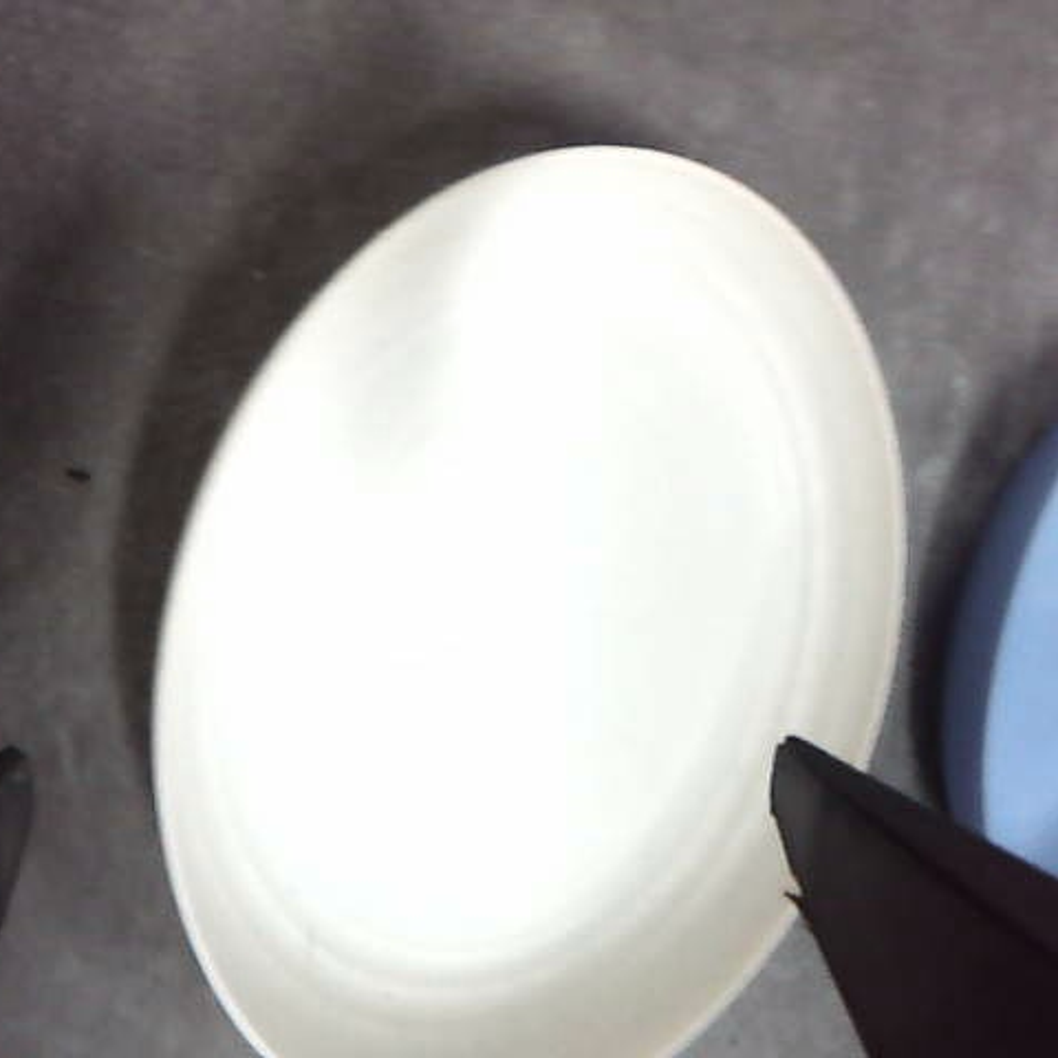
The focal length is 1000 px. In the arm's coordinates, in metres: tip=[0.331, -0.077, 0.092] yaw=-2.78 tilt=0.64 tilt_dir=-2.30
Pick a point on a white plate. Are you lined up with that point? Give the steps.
White plate: at (543, 596)
Spot straight below the gripper: (219, 677)
Offset right in the image ≈ 0.084 m
Offset up in the image ≈ 0.005 m
Image right, in the arm's axes = (cos(yaw), sin(yaw)) = (cos(-2.78), sin(-2.78)) = (-0.935, -0.354)
Image up, in the arm's axes = (-sin(yaw), cos(yaw)) = (0.354, -0.935)
Move = offset right * image right + offset up * image up = 0.084 * (-0.935, -0.354) + 0.005 * (0.354, -0.935) = (-0.077, -0.034) m
Target = tip + move = (0.331, -0.077) + (-0.077, -0.034) = (0.254, -0.111) m
Distance to move = sqrt((-0.077)^2 + (-0.034)^2) = 0.084 m
Lined up (within 0.02 m)? 0.084 >= 0.02, so no
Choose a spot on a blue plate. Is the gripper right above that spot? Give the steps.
Blue plate: at (1039, 662)
Spot straight below the gripper: (219, 677)
Offset right in the image ≈ 0.311 m
Offset up in the image ≈ -0.036 m
Image right, in the arm's axes = (cos(yaw), sin(yaw)) = (cos(-2.78), sin(-2.78)) = (-0.935, -0.354)
Image up, in the arm's axes = (-sin(yaw), cos(yaw)) = (0.354, -0.935)
Move = offset right * image right + offset up * image up = 0.311 * (-0.935, -0.354) + (-0.036) * (0.354, -0.935) = (-0.304, -0.076) m
Target = tip + move = (0.331, -0.077) + (-0.304, -0.076) = (0.027, -0.153) m
Distance to move = sqrt((-0.304)^2 + (-0.076)^2) = 0.313 m
Lined up (within 0.02 m)? 0.313 >= 0.02, so no
